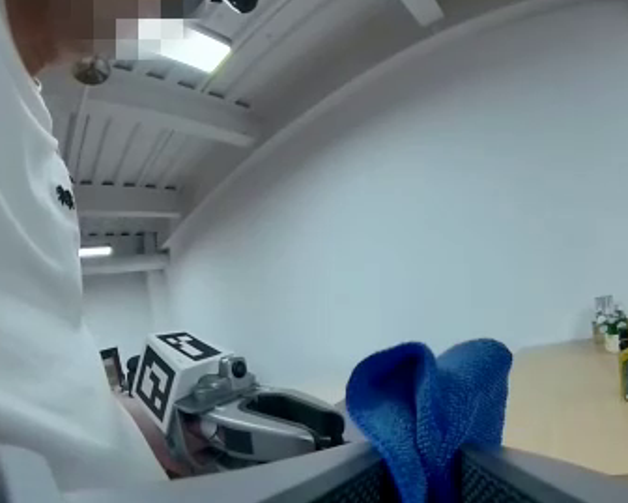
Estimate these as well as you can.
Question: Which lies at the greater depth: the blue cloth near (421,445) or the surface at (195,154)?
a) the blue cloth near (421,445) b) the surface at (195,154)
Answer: b

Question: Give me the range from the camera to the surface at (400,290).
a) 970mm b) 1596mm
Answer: b

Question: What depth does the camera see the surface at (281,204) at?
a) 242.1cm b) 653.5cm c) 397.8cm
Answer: a

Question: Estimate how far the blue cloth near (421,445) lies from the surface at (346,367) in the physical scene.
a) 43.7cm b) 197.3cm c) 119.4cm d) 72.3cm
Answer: b

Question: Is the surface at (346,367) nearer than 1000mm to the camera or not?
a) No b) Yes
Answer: a

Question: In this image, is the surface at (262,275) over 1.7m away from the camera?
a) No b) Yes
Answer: b

